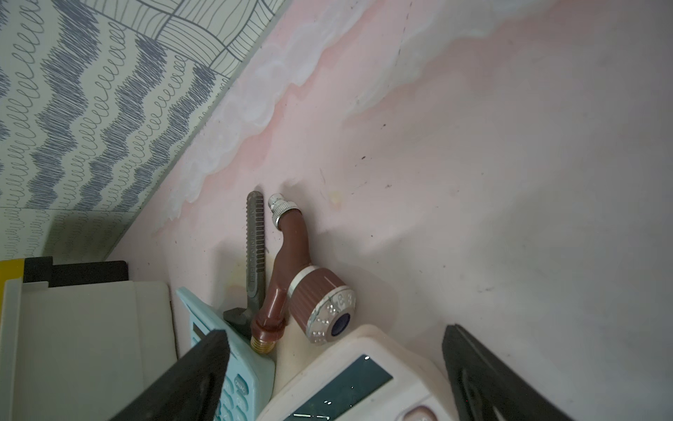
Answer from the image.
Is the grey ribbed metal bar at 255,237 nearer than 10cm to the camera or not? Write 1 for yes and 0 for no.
0
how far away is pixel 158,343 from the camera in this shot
about 30.6cm
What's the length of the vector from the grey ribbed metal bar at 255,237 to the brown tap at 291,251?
about 6.7cm
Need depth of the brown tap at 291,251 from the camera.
about 16.8cm
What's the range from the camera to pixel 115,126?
about 32.4cm
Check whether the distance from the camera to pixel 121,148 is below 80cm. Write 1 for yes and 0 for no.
1
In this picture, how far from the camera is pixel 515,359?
about 11.0cm
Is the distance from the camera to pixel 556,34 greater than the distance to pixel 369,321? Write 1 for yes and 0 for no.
0
